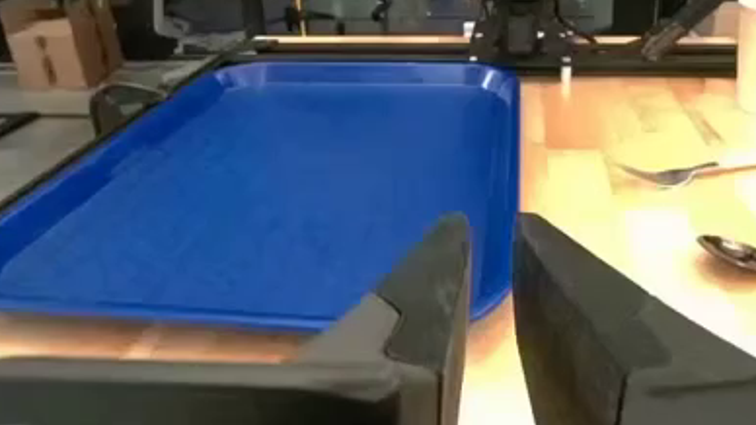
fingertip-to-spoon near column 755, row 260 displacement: right: 19 cm, then down: 15 cm, then forward: 24 cm
